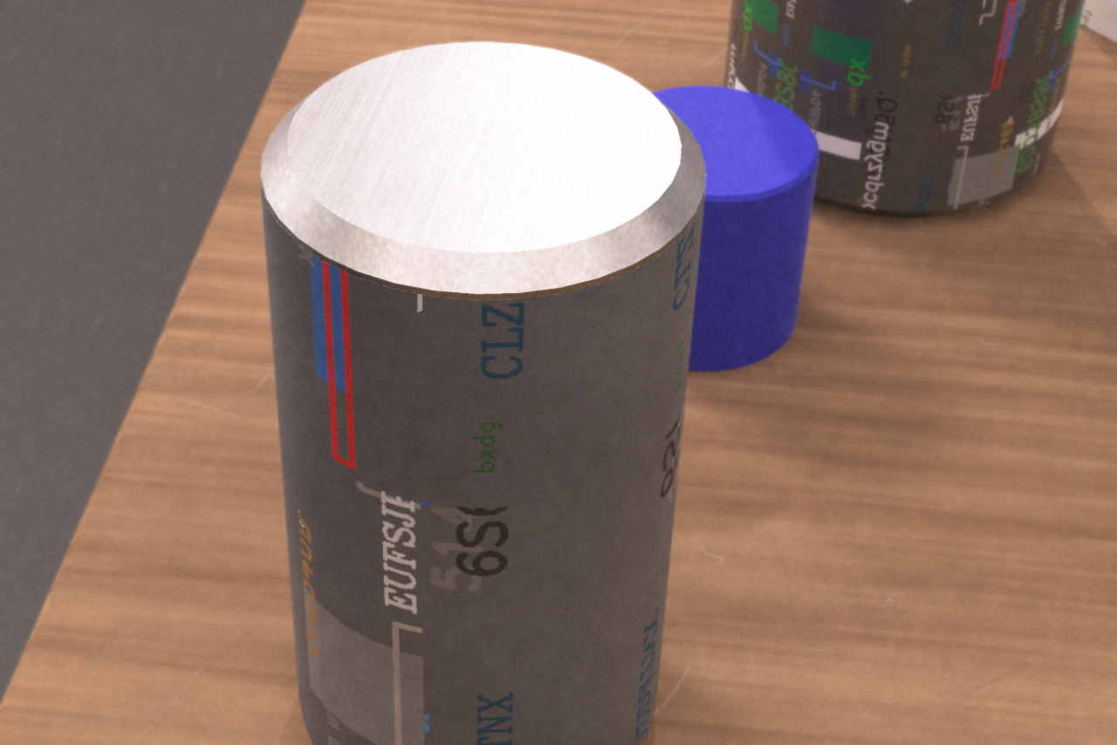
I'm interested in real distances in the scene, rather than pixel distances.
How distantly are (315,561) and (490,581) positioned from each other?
3.2cm

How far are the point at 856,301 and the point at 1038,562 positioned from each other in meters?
0.09

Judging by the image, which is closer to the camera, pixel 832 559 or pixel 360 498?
pixel 360 498

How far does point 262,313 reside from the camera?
0.45 metres

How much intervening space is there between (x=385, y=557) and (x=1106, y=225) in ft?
0.87

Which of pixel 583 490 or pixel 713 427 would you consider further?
pixel 713 427

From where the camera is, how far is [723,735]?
358 mm

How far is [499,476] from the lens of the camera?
0.934 ft

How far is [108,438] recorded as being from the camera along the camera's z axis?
1459mm

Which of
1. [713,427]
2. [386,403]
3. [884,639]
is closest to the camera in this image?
[386,403]

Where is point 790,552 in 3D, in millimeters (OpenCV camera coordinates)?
(47, 37, 396)

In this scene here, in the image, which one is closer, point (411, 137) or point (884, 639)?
point (411, 137)

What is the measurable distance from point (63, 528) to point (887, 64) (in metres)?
1.03

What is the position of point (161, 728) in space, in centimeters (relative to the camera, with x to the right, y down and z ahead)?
(-7.2, 6.5, 35.5)

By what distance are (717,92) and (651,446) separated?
0.17 metres

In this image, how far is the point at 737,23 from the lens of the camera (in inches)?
19.35

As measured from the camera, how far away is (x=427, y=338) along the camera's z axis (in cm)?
26.9

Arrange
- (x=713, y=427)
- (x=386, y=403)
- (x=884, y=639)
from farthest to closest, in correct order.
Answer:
1. (x=713, y=427)
2. (x=884, y=639)
3. (x=386, y=403)

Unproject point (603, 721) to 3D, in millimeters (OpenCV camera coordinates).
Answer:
(8, 59, 330)

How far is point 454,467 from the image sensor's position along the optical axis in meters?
0.28

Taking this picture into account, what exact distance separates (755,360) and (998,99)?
0.09 meters

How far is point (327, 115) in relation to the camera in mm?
290

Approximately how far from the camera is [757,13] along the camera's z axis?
1.569 ft
